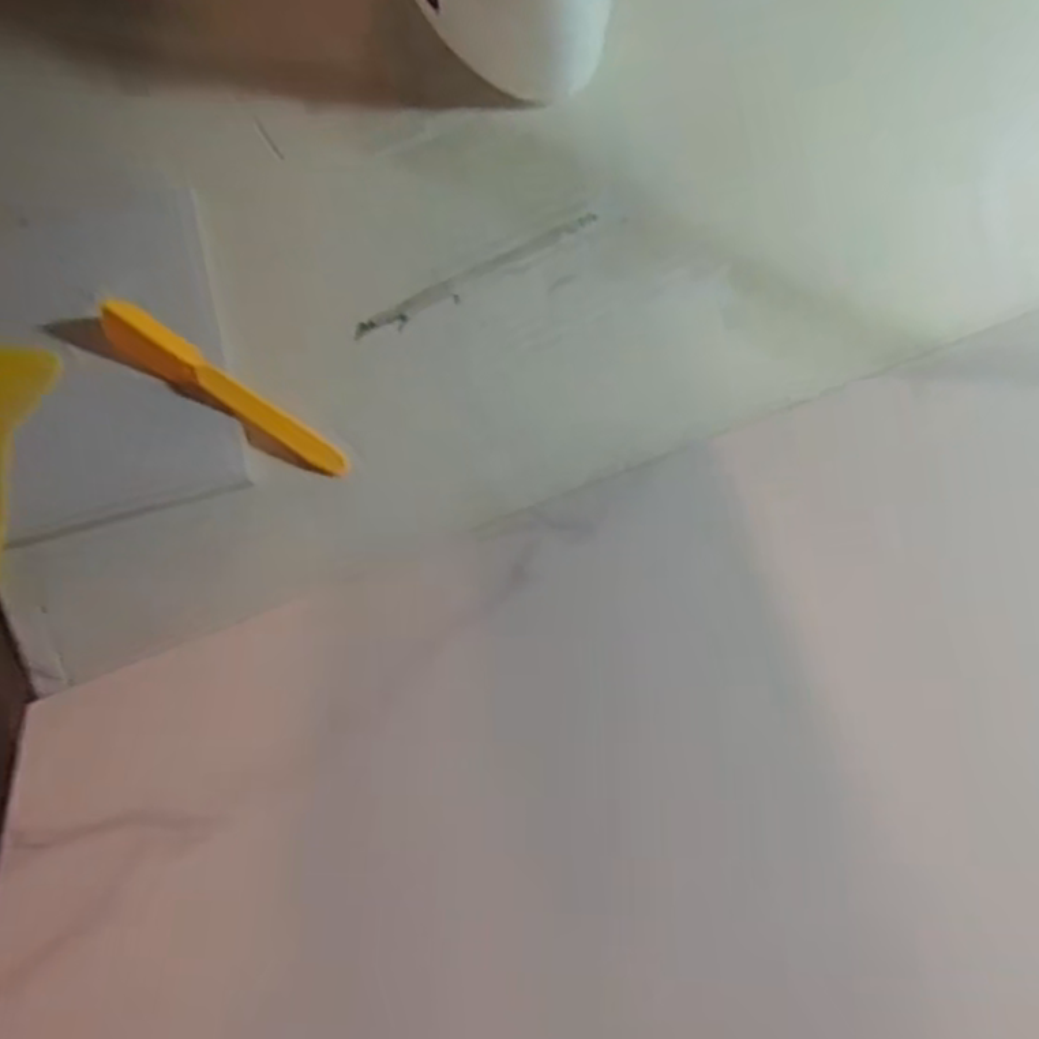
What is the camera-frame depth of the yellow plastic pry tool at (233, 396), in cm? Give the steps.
Edge pixels: (98, 309), (334, 477)
Physical size parallel to the image plane ≈ 12.4 cm
Size in pixels = sqrt((334 - 98)^2 + (477 - 309)^2) = 290 px
Focal length ≈ 1050 px
Depth = focal length * physical size / size in pixels = 1050 * 12.4 / 290 = 44.9 cm
